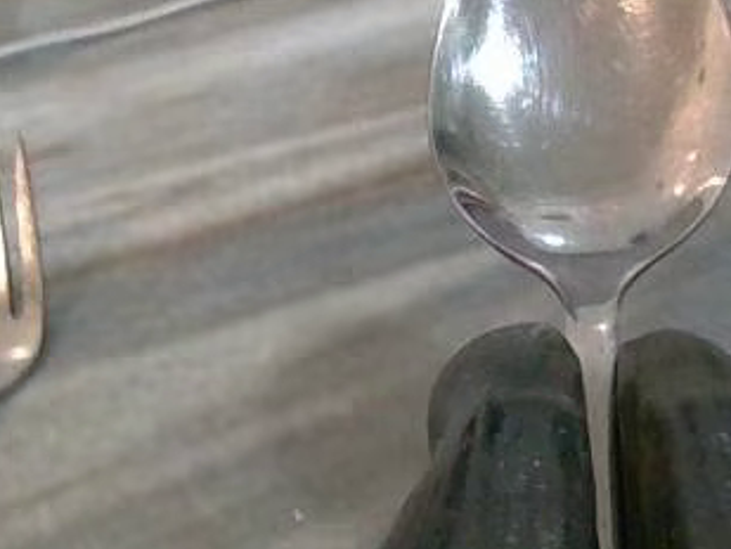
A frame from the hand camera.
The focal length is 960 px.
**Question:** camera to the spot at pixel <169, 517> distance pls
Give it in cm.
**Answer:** 16.0 cm from the camera.

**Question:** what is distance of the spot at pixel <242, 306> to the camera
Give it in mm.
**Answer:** It's roughly 206 mm from the lens.

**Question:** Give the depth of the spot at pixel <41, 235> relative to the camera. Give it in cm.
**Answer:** It's 24.5 cm away.

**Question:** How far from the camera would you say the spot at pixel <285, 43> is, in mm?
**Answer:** About 330 mm from the camera.

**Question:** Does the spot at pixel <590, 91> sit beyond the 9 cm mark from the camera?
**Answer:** Yes

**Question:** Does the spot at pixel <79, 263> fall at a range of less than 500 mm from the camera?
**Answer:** Yes

